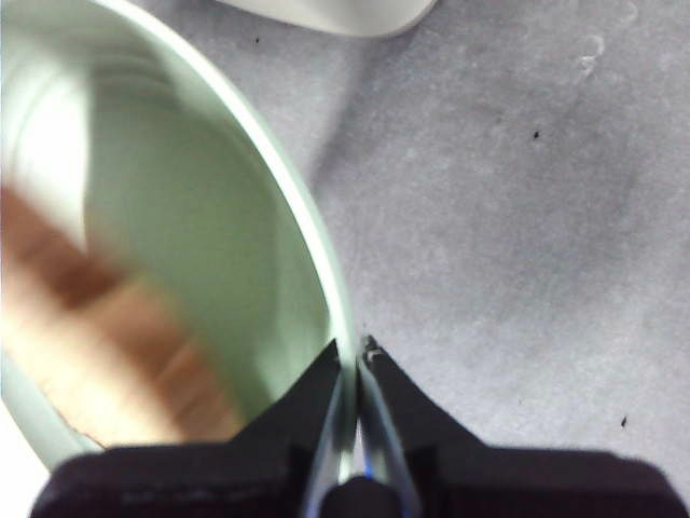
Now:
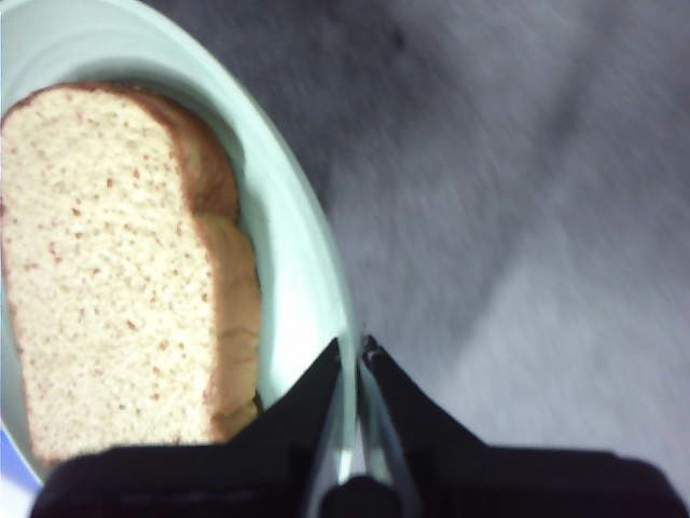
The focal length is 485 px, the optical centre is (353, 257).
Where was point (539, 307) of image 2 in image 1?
[609, 290]
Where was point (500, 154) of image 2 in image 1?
[590, 196]
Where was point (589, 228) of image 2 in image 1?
[642, 241]
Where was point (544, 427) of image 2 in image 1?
[610, 375]
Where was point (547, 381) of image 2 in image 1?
[612, 341]
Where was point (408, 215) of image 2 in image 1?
[528, 228]
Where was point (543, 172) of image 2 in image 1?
[615, 208]
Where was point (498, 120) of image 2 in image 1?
[589, 177]
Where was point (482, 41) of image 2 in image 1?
[582, 136]
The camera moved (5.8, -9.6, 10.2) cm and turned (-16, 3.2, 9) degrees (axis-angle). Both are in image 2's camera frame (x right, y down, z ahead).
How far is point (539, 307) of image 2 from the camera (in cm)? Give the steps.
Match in image 1: (609, 290)
Lens distortion: small
Without the rotation = (609, 290) rotated by (16, -3.2, -9) degrees = (574, 115)
Disparity in y = 115 - 307 = -192 px
Pixels from centre = 115 - 257 = -142 px
Depth = (focal length · move down - pixels from centre · move ahead) / disparity = (485 · (-9.6) - (-142) · 10.2) / (-192) = (-4656 - (-1448.4)) / (-192) = -3207.6 / (-192) = 16.7 cm
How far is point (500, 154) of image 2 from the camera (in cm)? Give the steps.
Match in image 1: (590, 196)
Lens distortion: small
Without the rotation = (590, 196) rotated by (16, -3.2, -9) degrees = (552, 15)
Disparity in y = 15 - 154 = -139 px
Pixels from centre = 15 - 257 = -242 px
Depth = (focal length · move down - pixels from centre · move ahead) / disparity = (485 · (-9.6) - (-242) · 10.2) / (-139) = (-4656 - (-2468.4)) / (-139) = -2187.6 / (-139) = 15.7 cm
